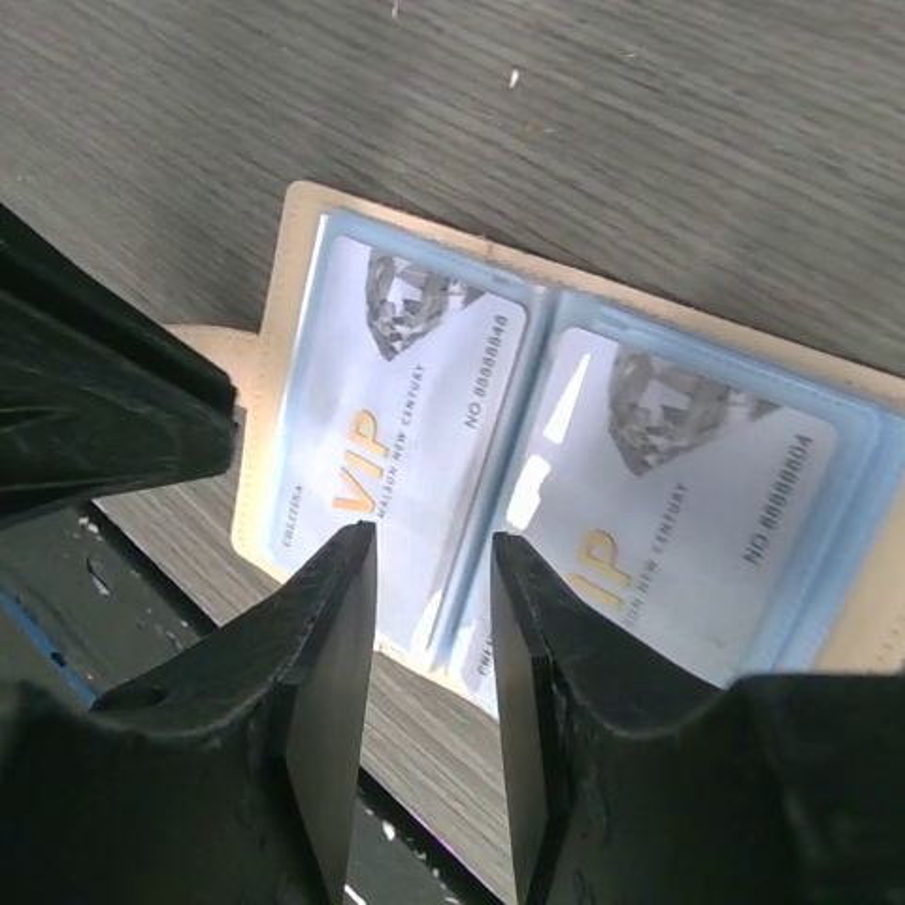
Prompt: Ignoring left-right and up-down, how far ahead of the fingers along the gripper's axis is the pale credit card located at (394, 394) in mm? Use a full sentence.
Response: The pale credit card located at (394, 394) lies ahead of the gripper tips, along the gripper axis, by 50 mm.

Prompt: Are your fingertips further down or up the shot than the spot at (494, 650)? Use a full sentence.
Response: The fingertips are further up in the shot.

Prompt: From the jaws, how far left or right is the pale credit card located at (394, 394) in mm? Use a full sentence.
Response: With respect to the gripper tips, the lateral displacement of the pale credit card located at (394, 394) is 8 mm to the left.

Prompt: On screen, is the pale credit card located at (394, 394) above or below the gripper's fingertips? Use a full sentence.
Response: The pale credit card located at (394, 394) appears above the gripper's fingertips in the shot.

